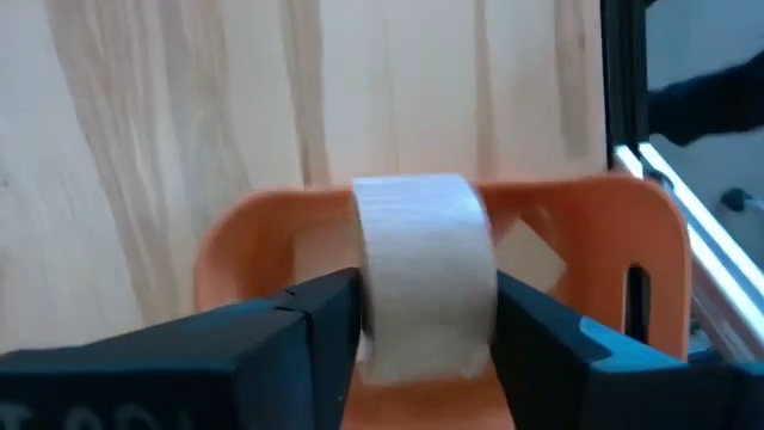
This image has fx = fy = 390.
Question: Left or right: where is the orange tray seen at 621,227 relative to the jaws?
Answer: right

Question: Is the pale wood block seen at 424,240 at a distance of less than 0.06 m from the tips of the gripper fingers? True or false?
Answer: true

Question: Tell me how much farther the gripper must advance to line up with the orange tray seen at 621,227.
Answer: about 37 mm

